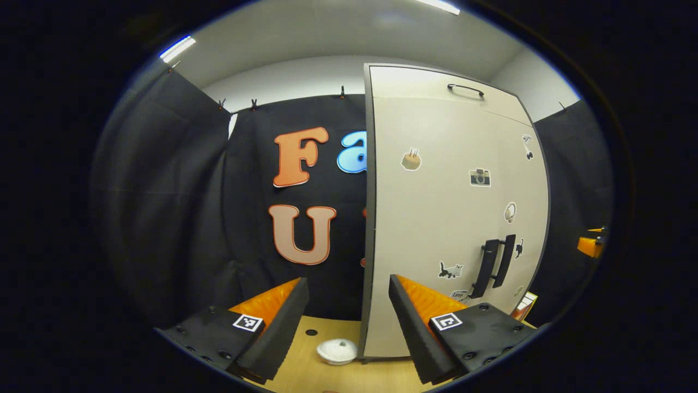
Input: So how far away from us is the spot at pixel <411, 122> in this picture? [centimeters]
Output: ~34.5 centimeters
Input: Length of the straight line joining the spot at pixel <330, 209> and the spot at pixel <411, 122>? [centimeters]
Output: ~51.1 centimeters
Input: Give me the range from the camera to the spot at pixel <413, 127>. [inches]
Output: ~13.6 inches
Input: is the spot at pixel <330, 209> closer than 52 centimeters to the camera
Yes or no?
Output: no
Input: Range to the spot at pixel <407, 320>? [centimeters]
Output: ~8.0 centimeters
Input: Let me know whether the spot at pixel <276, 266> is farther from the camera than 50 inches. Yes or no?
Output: no
